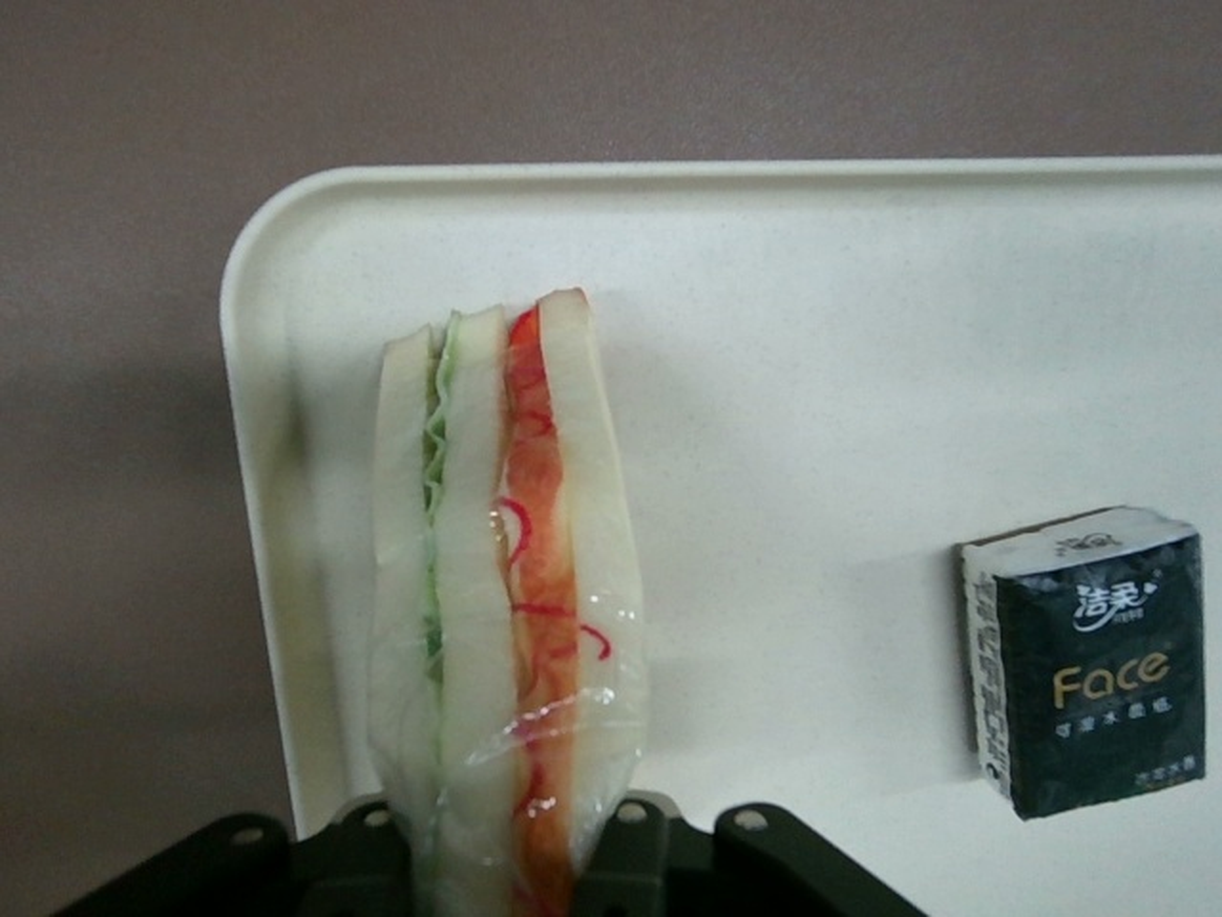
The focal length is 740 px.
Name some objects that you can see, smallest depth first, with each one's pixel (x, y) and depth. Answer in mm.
- black tissue packet: [1085, 633]; 189 mm
- white plastic tray: [825, 381]; 197 mm

